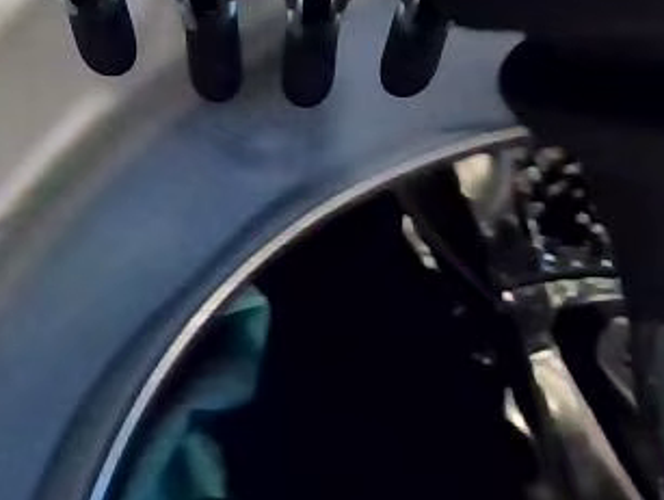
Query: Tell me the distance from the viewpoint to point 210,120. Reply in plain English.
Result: The camera depth at point 210,120 is 17.0 centimetres.
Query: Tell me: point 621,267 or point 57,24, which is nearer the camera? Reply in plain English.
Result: Of point 621,267 and point 57,24, the lower depth value goes to point 621,267.
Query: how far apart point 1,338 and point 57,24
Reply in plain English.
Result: A straight line from point 1,338 to point 57,24 would be 8.1 centimetres long.
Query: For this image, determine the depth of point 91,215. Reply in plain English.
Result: The z-distance from the camera to point 91,215 is 16.5 centimetres.
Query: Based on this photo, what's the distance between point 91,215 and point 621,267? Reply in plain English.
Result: The vector from point 91,215 to point 621,267 has a length of 12.9 centimetres.
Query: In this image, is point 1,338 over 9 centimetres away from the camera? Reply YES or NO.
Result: YES
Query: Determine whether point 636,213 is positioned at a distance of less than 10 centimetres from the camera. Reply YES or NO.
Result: YES
